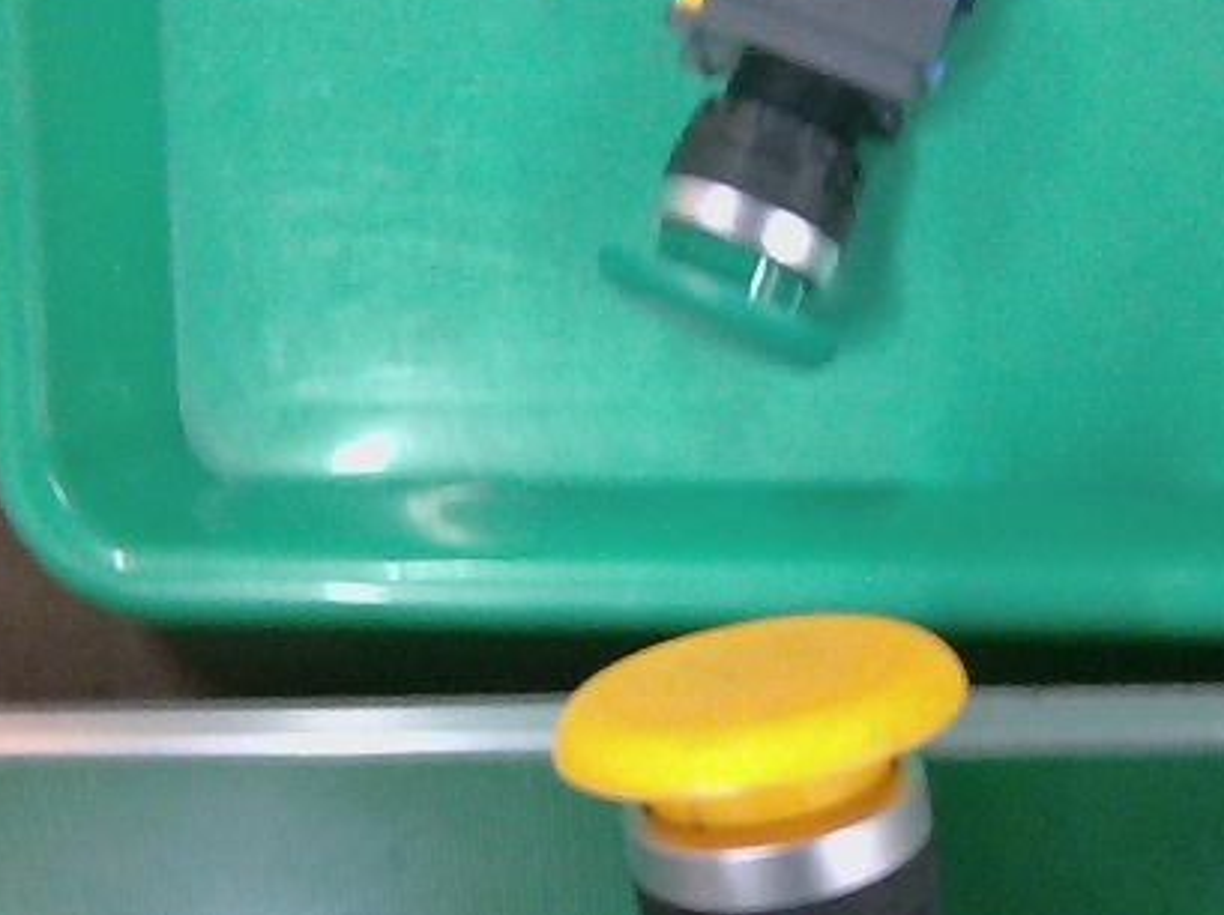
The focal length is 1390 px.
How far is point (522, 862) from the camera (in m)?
0.17
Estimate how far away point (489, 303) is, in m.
0.23
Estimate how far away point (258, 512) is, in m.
0.23
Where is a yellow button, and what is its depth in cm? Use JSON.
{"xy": [740, 728], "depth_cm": 12.9}
